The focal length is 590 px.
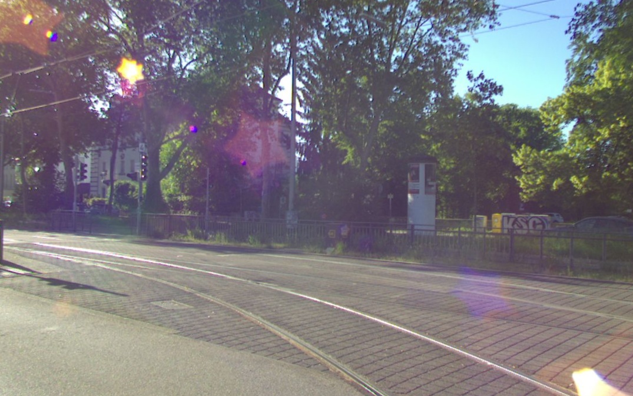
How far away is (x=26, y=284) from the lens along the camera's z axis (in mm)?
9817

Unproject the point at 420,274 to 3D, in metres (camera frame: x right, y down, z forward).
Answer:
(2.24, 1.61, 12.81)

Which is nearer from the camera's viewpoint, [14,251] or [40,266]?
[40,266]

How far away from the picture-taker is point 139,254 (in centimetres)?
1643

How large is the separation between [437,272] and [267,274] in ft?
12.8

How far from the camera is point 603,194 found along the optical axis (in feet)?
118

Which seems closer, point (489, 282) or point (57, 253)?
point (489, 282)

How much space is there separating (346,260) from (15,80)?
35.7m

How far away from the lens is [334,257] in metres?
16.2

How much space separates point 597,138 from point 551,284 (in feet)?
91.2

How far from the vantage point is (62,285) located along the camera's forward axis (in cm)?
974

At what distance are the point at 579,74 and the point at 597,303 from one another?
41462mm

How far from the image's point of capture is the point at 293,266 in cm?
1416

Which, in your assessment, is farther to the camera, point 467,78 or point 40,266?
point 467,78

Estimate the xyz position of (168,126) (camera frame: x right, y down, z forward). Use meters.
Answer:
(-8.99, -4.20, 35.24)

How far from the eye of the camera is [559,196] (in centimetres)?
4000

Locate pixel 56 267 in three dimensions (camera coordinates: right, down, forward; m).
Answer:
(-5.67, 1.47, 12.62)

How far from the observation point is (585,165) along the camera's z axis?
121 feet

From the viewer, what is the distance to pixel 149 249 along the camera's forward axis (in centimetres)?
1829

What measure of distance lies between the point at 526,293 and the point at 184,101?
25.7 m

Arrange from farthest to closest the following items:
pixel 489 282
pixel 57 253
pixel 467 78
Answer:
pixel 467 78, pixel 57 253, pixel 489 282

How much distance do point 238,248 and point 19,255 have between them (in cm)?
644

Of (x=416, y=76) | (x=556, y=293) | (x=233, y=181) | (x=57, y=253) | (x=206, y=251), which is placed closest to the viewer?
(x=556, y=293)
